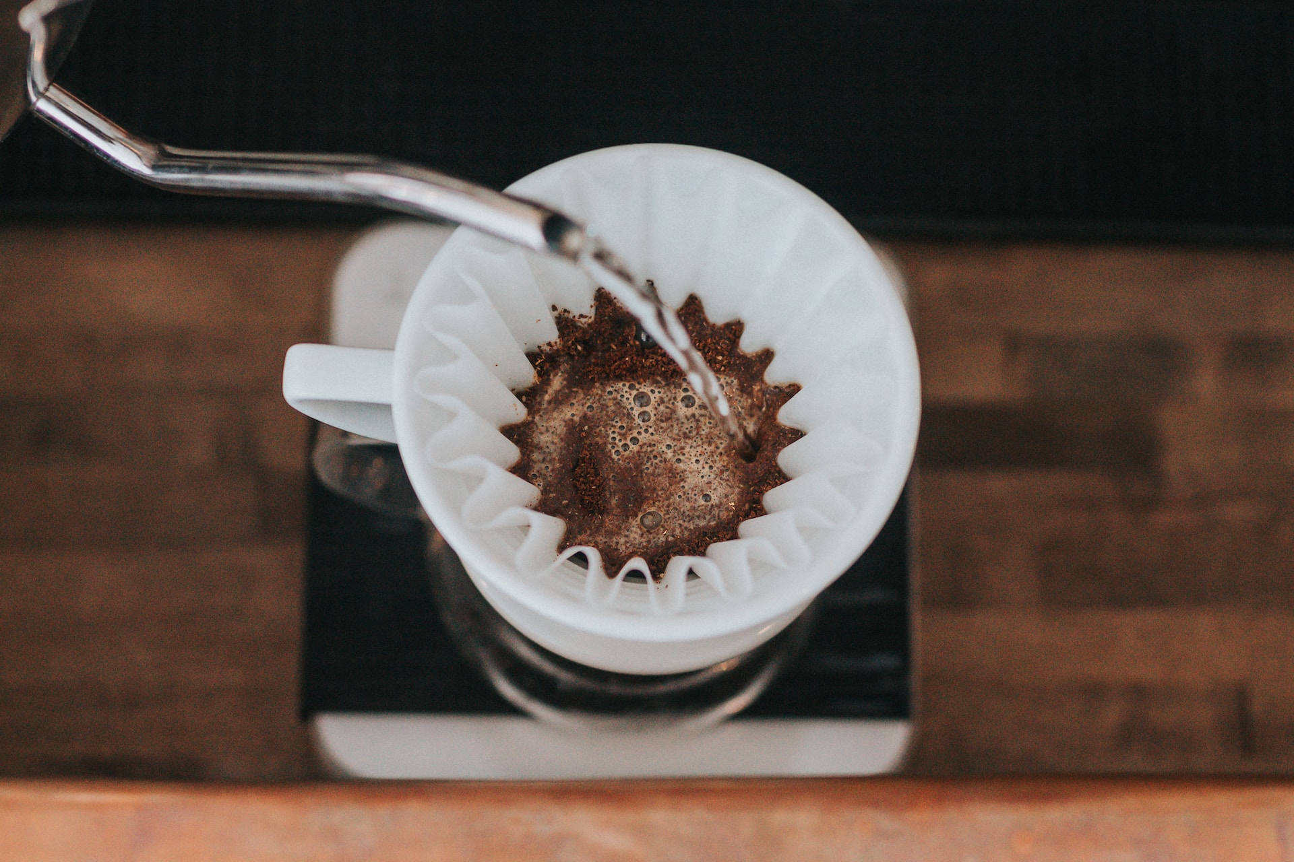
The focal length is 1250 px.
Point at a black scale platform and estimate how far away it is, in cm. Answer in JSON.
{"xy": [431, 672], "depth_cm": 36.7}
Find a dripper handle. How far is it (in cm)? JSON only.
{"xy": [342, 386], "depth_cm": 25.0}
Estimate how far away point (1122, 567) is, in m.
0.46
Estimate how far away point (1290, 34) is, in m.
0.48
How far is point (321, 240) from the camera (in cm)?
46.3
